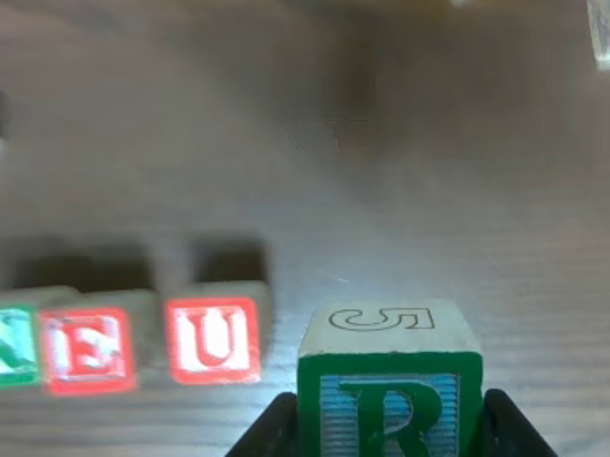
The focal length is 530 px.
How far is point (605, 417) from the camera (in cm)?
22.7
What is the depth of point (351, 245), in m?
0.214
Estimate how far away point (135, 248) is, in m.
0.210
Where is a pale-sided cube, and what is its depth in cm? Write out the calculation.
Location: (392, 360)
Opposite edges: (300, 406), (481, 402)
Apparent size = √((481 - 300)² + (406 - 402)²) = 181 px
True size ≈ 2.8 cm
Depth = focal length · true size / apparent size = 530 · 2.8 / 181 = 8.2 cm
